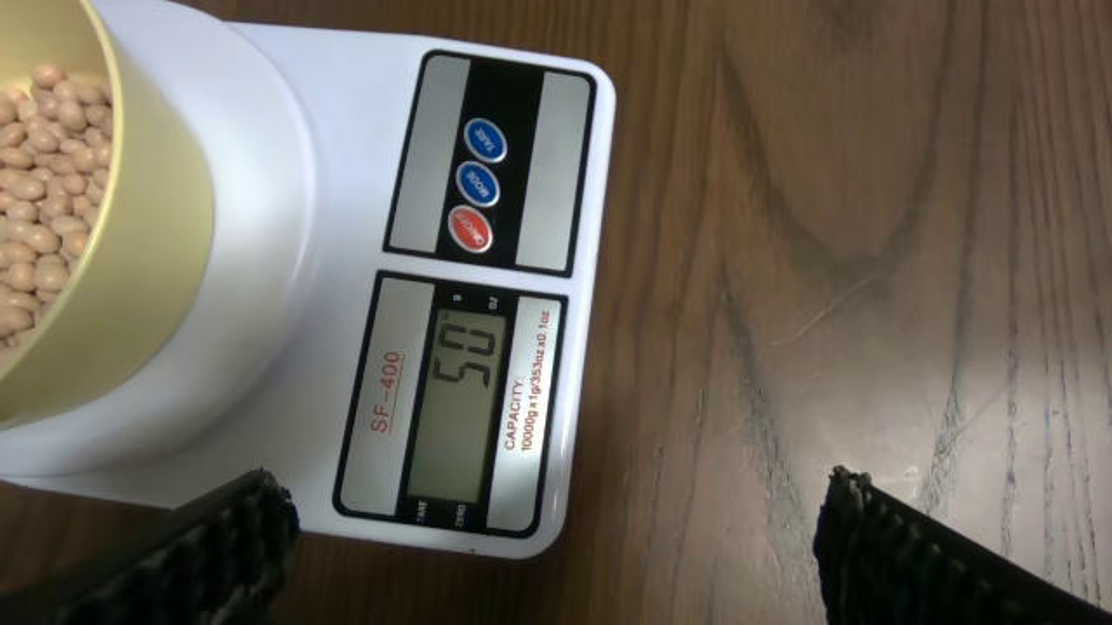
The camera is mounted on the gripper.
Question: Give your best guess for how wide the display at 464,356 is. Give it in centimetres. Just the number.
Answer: 2.0

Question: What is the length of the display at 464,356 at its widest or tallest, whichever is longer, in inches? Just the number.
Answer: 2.0

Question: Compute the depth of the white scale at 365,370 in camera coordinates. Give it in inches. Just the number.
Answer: 6.2

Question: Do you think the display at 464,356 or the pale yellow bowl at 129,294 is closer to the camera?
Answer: pale yellow bowl

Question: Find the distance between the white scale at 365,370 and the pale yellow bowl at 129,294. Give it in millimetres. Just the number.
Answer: 58

